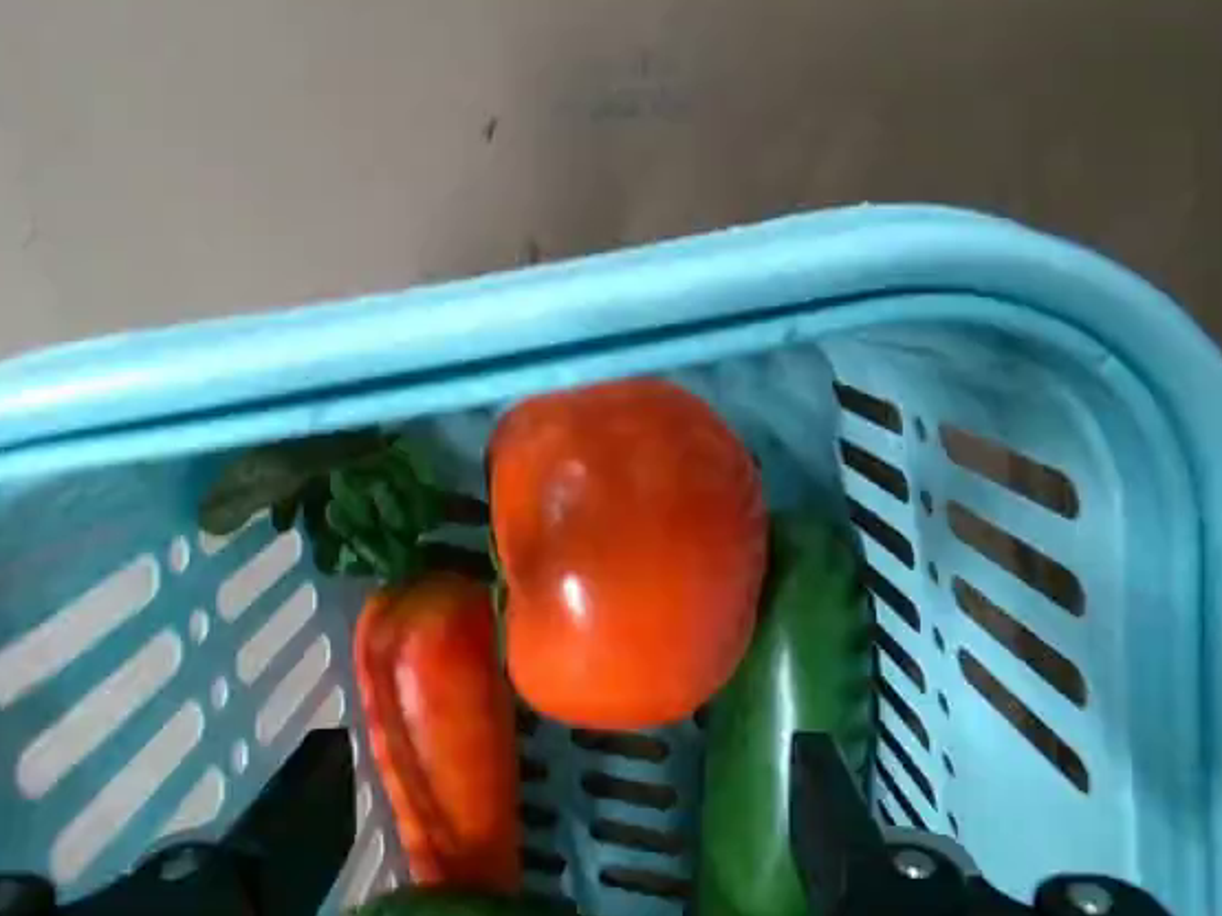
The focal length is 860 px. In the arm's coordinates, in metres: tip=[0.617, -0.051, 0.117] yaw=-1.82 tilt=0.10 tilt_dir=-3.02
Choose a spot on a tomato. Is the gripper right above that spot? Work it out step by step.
Tomato: at (626, 558)
Where the gripper would land: (580, 654)
Error right in the picture ≈ 0.011 m
Error up in the picture ≈ 0.023 m
Picture right, in the arm's axes = (cos(yaw), sin(yaw)) = (cos(-1.82), sin(-1.82)) = (-0.247, -0.969)
Picture up, in the arm's axes = (-sin(yaw), cos(yaw)) = (0.969, -0.247)
Move = error right × picture right + error up × picture up = 0.011 × (-0.247, -0.969) + 0.023 × (0.969, -0.247) = (0.020, -0.016) m
Target = tip + move = (0.617, -0.051) + (0.020, -0.016) = (0.637, -0.067) m
Distance to move = √(0.020² + (-0.016)²) = 0.026 m
Lined up (within 0.02 m)? 0.026 ≥ 0.02, so no
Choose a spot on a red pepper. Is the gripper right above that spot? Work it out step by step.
Red pepper: at (439, 721)
Where the gripper would land: (580, 654)
Error right in the picture ≈ -0.039 m
Error up in the picture ≈ -0.034 m
Picture right, in the arm's axes = (cos(yaw), sin(yaw)) = (cos(-1.82), sin(-1.82)) = (-0.247, -0.969)
Picture up, in the arm's axes = (-sin(yaw), cos(yaw)) = (0.969, -0.247)
Move = error right × picture right + error up × picture up = -0.039 × (-0.247, -0.969) + (-0.034) × (0.969, -0.247) = (-0.023, 0.046) m
Target = tip + move = (0.617, -0.051) + (-0.023, 0.046) = (0.594, -0.005) m
Distance to move = √((-0.023)² + 0.046²) = 0.051 m
Lined up (within 0.02 m)? 0.051 ≥ 0.02, so no
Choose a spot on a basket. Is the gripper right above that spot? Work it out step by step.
Basket: at (575, 309)
Where the gripper would land: (580, 654)
Error right in the picture ≈ 0.002 m
Error up in the picture ≈ 0.081 m
Picture right, in the arm's axes = (cos(yaw), sin(yaw)) = (cos(-1.82), sin(-1.82)) = (-0.247, -0.969)
Picture up, in the arm's axes = (-sin(yaw), cos(yaw)) = (0.969, -0.247)
Move = error right × picture right + error up × picture up = 0.002 × (-0.247, -0.969) + 0.081 × (0.969, -0.247) = (0.078, -0.022) m
Target = tip + move = (0.617, -0.051) + (0.078, -0.022) = (0.695, -0.073) m
Distance to move = √(0.078² + (-0.022)²) = 0.081 m
Lined up (within 0.02 m)? 0.081 ≥ 0.02, so no
